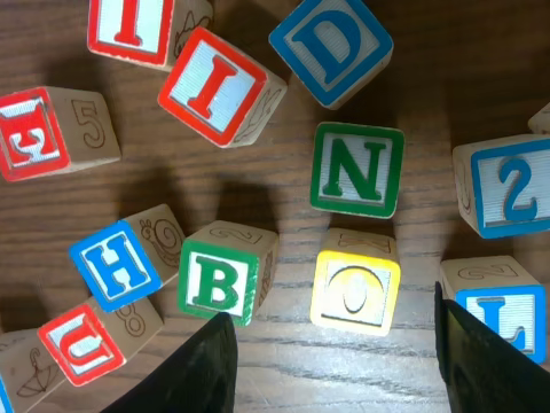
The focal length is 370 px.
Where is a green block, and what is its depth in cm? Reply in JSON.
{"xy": [359, 150], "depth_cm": 12.2}
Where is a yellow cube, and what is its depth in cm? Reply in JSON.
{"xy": [356, 271], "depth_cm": 12.9}
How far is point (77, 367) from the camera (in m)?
0.154
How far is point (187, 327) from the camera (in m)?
0.178
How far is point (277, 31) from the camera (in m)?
0.118
